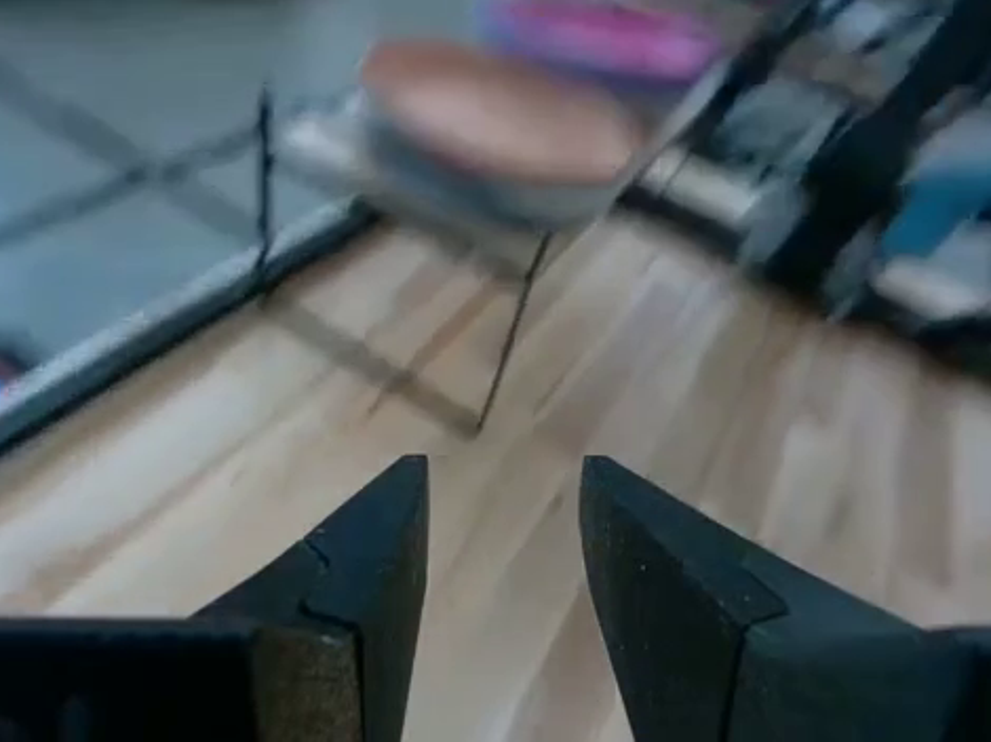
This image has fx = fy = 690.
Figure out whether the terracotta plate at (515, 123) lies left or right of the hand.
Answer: Compared with the jaws, the terracotta plate at (515, 123) is off to the right.
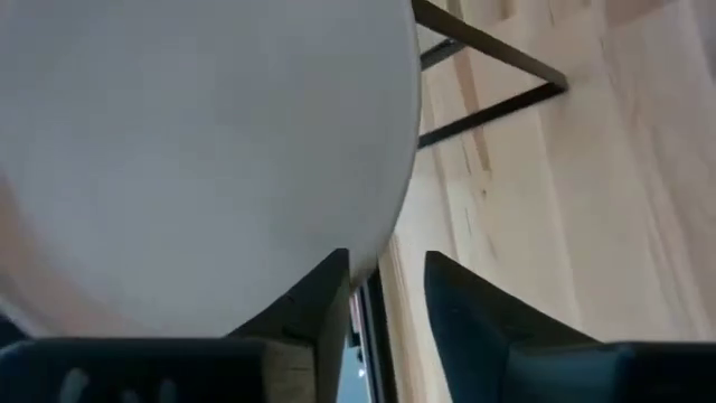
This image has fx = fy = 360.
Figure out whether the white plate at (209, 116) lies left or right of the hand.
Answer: Compared with the jaws, the white plate at (209, 116) is off to the left.
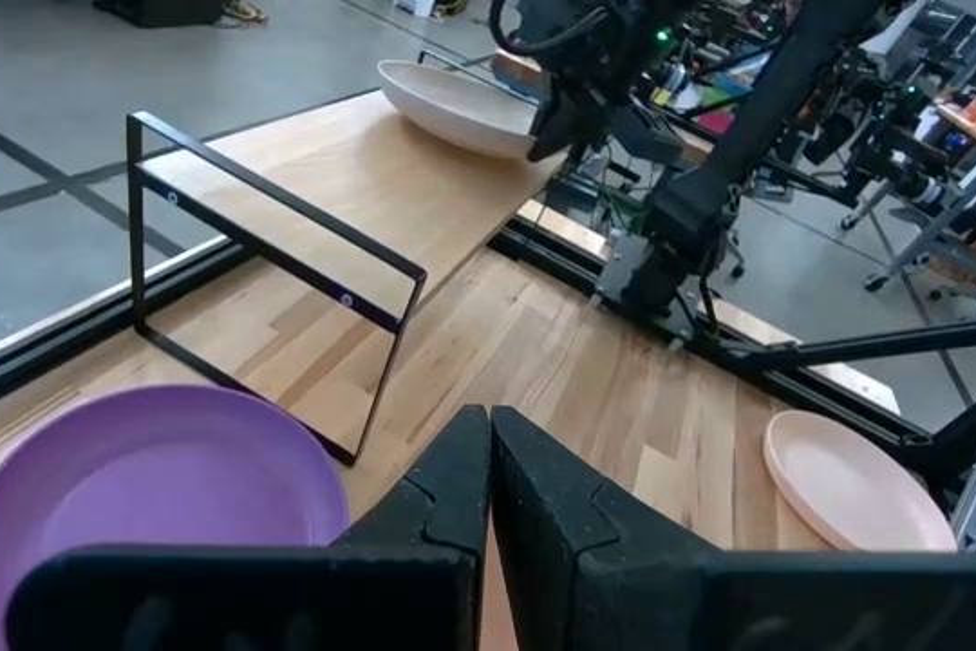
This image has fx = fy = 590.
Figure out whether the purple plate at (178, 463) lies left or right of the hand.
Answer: Compared with the jaws, the purple plate at (178, 463) is off to the left.
